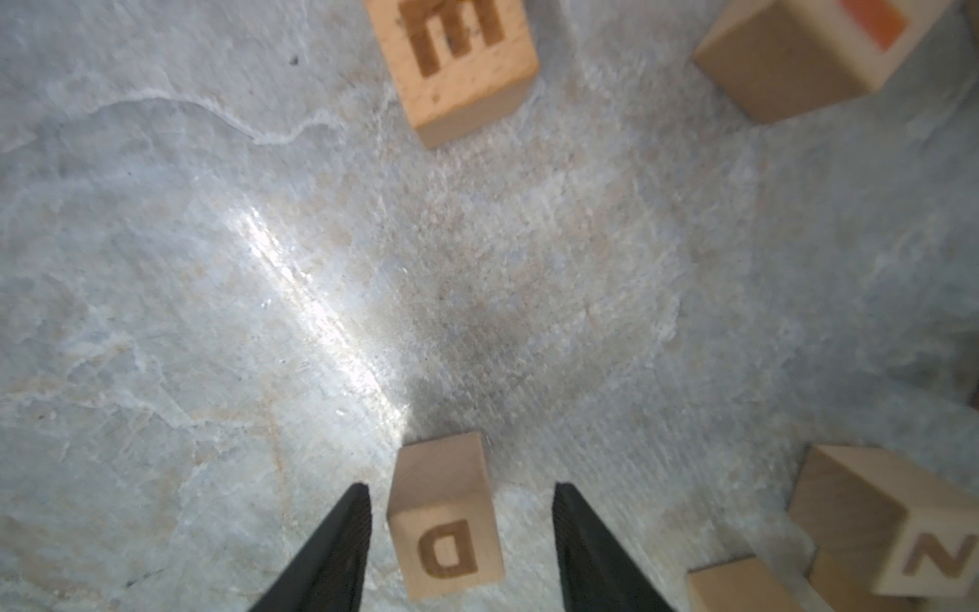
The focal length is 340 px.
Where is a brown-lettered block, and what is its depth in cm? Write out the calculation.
Position in the image: (440, 504)
Opposite edges: (389, 525), (492, 506)
Size in pixels = sqrt((492 - 389)^2 + (525 - 506)^2) = 105 px
Physical size: about 2.8 cm
Depth = focal length * physical size / size in pixels = 340 * 2.8 / 105 = 9.1 cm
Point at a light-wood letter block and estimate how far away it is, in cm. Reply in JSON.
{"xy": [732, 587], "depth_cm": 13.0}
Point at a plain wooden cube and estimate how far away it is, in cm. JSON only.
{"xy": [793, 56], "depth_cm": 7.7}
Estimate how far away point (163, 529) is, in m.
0.133
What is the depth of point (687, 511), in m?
0.133
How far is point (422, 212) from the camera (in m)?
0.106
